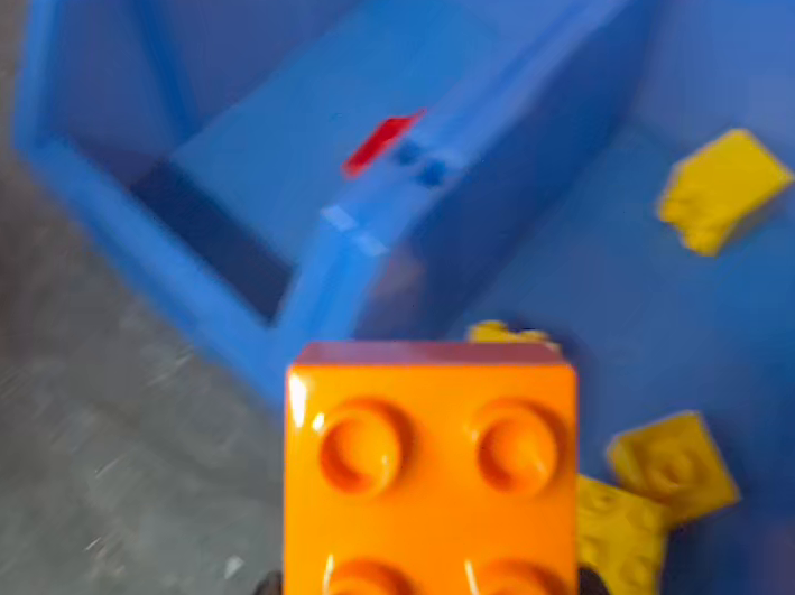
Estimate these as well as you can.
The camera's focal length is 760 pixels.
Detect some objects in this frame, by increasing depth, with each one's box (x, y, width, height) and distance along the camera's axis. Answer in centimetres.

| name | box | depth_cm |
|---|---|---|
| yellow toy brick | [607, 411, 133, 115] | 27.1 |
| yellow toy brick | [657, 129, 138, 128] | 32.6 |

